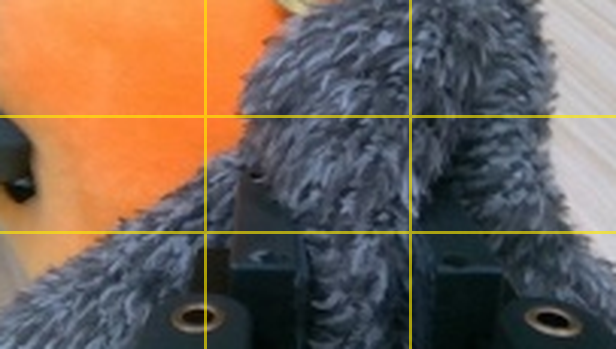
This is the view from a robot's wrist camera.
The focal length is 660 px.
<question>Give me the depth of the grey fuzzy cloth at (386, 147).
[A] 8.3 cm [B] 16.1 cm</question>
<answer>[A] 8.3 cm</answer>
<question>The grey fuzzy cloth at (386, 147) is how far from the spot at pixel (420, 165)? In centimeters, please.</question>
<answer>0.5 cm</answer>
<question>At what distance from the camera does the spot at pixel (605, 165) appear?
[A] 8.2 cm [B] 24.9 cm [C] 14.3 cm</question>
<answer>[B] 24.9 cm</answer>
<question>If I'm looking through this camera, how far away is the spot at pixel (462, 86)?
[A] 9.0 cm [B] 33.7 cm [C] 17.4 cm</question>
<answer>[A] 9.0 cm</answer>
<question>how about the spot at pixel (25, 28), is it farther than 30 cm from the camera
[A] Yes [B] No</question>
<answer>[B] No</answer>
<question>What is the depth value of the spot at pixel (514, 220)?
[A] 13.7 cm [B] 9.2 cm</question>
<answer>[B] 9.2 cm</answer>
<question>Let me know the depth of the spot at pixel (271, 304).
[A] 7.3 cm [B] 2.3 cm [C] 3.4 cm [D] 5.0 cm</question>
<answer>[A] 7.3 cm</answer>
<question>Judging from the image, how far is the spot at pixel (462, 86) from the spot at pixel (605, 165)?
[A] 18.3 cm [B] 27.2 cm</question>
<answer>[A] 18.3 cm</answer>
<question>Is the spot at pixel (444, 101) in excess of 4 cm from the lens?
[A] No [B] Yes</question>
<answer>[B] Yes</answer>
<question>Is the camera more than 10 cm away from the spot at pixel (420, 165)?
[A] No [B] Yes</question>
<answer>[A] No</answer>
